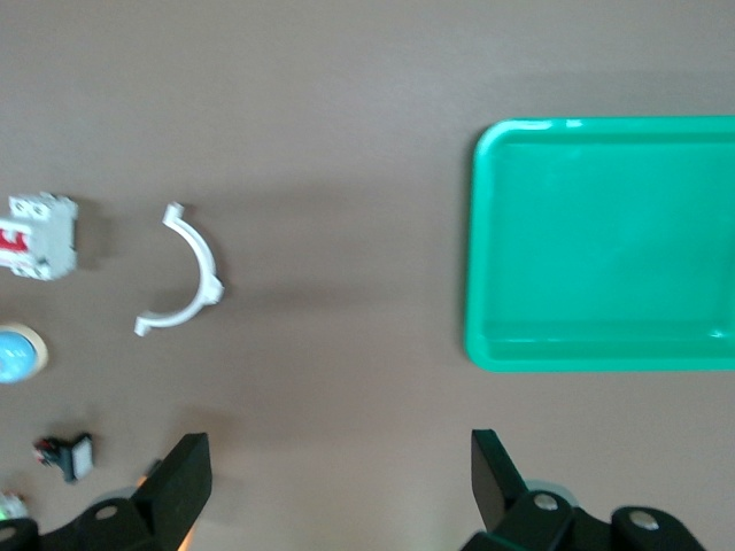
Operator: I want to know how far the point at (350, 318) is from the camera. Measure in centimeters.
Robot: 49.8 cm
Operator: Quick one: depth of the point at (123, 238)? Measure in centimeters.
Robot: 47.5 cm
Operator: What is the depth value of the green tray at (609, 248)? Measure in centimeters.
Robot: 47.0 cm
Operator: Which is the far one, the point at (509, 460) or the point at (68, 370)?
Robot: the point at (68, 370)
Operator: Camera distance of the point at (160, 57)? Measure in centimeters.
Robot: 42.3 cm
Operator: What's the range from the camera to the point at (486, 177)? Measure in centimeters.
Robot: 42.7 cm
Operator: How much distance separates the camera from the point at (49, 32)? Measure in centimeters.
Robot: 41.8 cm
